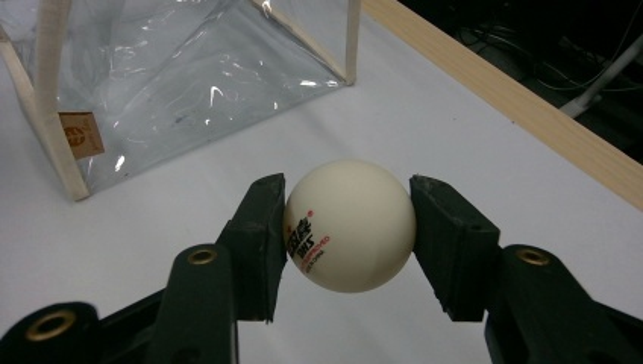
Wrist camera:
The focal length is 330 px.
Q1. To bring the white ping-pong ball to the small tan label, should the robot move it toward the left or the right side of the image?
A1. left

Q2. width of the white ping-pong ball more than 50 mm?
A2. no

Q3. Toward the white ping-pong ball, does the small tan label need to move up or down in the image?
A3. down

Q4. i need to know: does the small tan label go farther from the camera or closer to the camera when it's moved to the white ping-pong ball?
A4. closer

